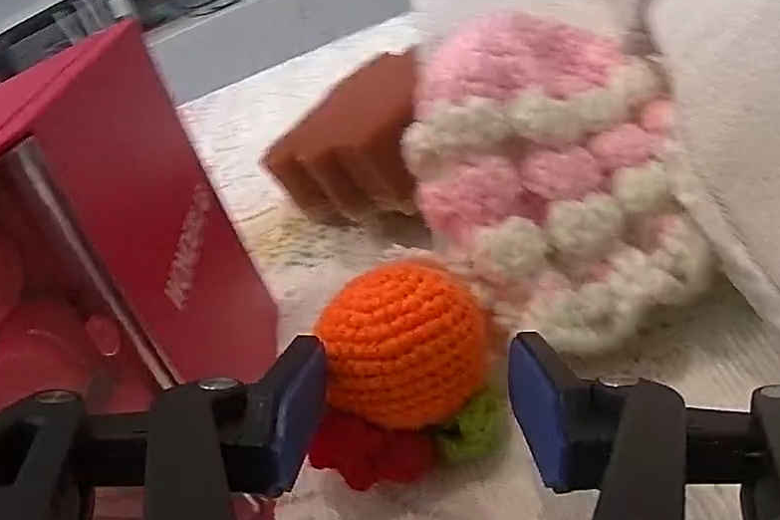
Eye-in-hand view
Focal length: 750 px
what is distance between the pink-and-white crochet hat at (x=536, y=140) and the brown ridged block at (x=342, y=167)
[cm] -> Around 9.1 centimeters, point to point.
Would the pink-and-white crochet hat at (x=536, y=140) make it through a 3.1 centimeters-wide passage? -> No.
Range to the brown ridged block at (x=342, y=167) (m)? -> Around 0.259 meters.
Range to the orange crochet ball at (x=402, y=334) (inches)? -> About 5.7 inches.
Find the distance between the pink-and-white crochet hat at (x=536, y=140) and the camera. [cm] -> 18.7 centimeters.
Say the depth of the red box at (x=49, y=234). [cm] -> Around 13.2 centimeters.
